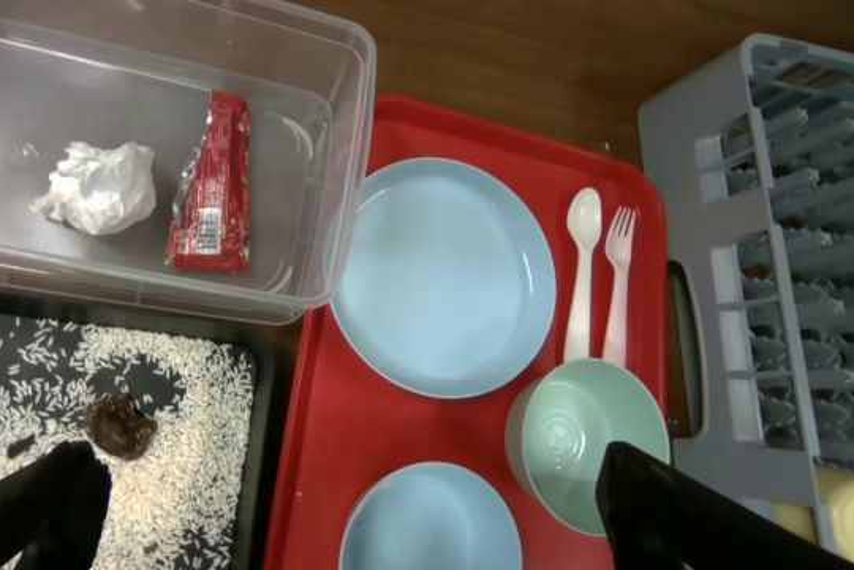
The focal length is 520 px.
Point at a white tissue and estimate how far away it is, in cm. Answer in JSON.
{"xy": [102, 197], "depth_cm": 30.9}
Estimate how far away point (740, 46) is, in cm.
39.9
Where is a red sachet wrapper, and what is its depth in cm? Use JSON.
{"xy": [211, 227], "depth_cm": 35.6}
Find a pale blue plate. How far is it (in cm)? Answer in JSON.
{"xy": [445, 300], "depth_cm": 39.7}
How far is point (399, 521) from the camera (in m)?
0.352
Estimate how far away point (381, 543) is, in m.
0.346
